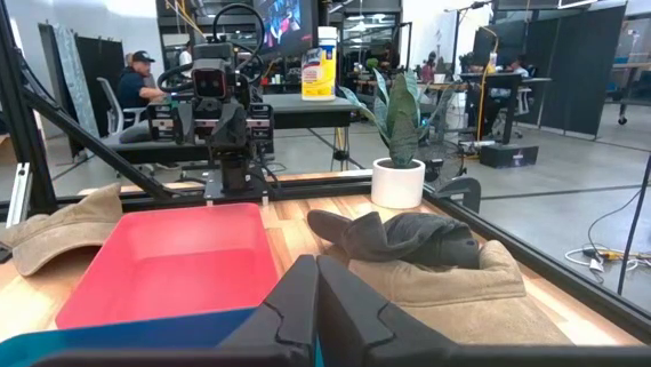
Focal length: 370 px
Input: Estimate the actual length of the grey hat at pixel (424,239). [m] Leave out the unit.
Output: 0.201
Input: I'd like the distance from the camera to the tan hat at pixel (78,228). [m] Leave out the unit.
Output: 0.530
Input: From the tan hat at pixel (78,228), how far is the grey hat at pixel (424,239), in m? Leave out the unit.
Output: 0.465
